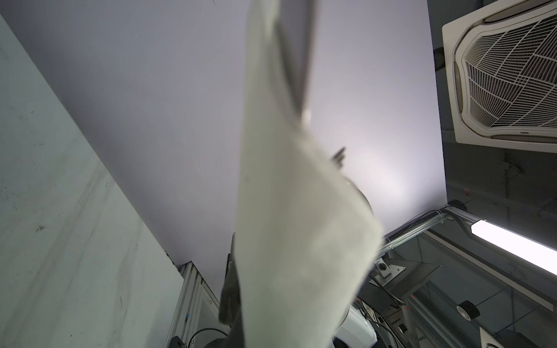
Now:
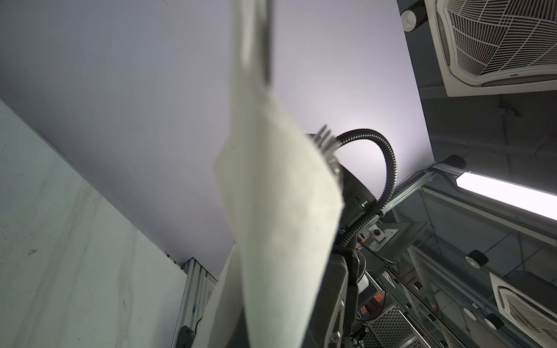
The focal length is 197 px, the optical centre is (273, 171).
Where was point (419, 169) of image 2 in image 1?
[431, 209]
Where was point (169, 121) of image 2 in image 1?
[195, 118]
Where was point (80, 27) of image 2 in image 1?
[128, 13]
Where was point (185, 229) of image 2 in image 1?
[189, 230]
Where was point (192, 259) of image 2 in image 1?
[190, 263]
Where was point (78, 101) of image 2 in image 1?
[110, 82]
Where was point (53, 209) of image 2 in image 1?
[67, 187]
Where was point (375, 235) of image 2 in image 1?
[380, 270]
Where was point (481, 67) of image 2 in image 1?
[493, 120]
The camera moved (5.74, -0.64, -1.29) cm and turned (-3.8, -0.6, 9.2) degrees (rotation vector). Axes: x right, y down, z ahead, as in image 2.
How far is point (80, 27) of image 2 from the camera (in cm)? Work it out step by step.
Same point in image 1: (128, 13)
Lens distortion: small, but non-square pixels can throw off triangulation
Depth ≈ 44.0 cm
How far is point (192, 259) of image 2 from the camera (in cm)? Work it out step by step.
Same point in image 1: (190, 263)
Lens distortion: small, but non-square pixels can throw off triangulation
Depth ≈ 65.8 cm
